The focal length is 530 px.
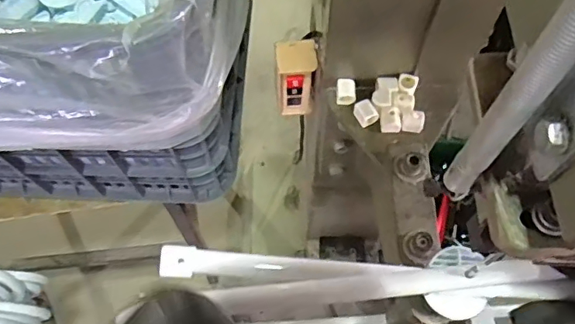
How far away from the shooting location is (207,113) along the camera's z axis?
0.582 meters

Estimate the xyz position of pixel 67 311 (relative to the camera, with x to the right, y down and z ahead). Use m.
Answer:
(-0.592, 0.400, 1.422)

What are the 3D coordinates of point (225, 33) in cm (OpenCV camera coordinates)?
(-6.7, -13.9, 57.3)

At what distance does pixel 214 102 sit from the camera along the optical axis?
0.583 metres

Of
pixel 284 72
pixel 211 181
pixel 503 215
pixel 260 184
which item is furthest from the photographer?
pixel 260 184

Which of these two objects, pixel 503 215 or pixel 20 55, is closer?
pixel 503 215

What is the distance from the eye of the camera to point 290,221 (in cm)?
135.1

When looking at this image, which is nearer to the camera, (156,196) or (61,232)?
(156,196)

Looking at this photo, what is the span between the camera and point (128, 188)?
776 mm

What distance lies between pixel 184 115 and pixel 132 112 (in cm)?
5.2

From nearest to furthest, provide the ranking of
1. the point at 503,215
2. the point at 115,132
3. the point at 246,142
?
the point at 503,215
the point at 115,132
the point at 246,142

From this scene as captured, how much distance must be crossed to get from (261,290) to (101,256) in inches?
35.21

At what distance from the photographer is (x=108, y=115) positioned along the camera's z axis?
520mm

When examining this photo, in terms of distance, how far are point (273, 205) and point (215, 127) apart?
0.762 meters

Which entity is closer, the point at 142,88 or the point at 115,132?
the point at 142,88

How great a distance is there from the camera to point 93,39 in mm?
410

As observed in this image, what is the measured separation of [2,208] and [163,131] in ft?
1.298

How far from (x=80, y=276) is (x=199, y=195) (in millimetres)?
816

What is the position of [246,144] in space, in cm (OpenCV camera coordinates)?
(-12.4, -5.2, 158.8)

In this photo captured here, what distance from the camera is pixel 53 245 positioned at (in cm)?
151.8

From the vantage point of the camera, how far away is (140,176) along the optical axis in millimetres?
707

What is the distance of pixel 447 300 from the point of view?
1.215 ft

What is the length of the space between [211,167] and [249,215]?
0.757 m
